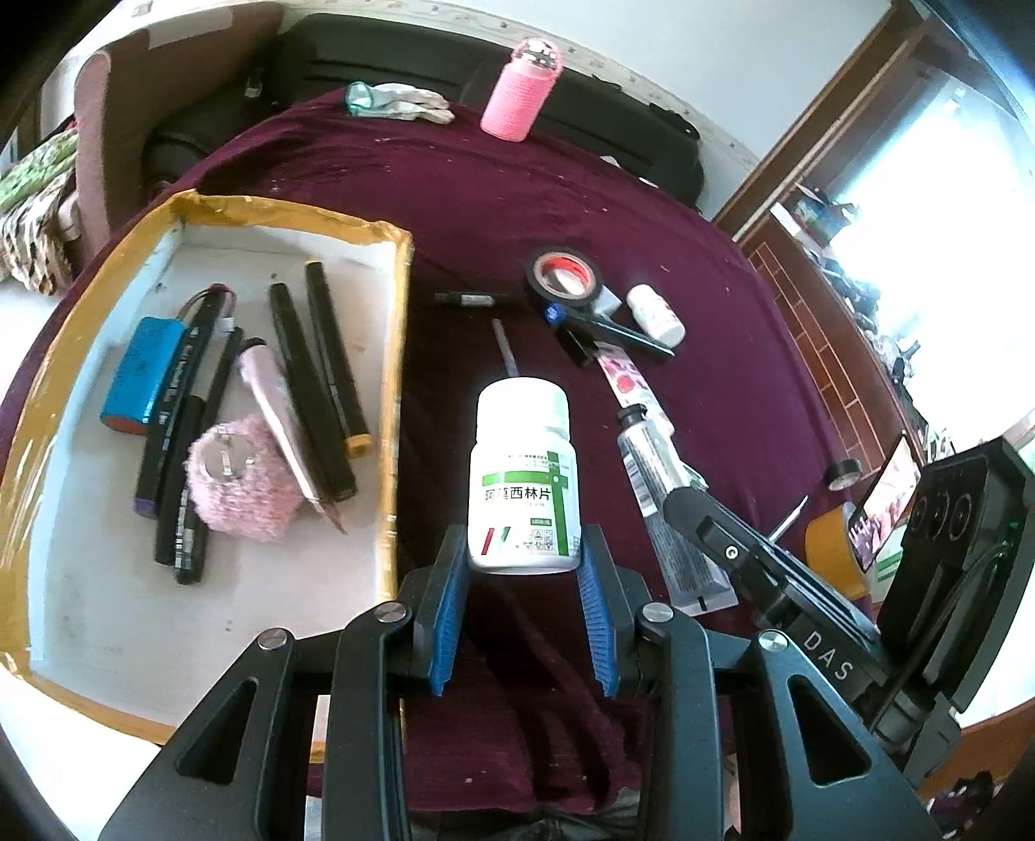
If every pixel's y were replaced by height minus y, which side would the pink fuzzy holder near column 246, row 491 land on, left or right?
Left
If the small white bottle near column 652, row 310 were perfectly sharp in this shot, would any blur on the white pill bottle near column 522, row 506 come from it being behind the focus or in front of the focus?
In front of the focus
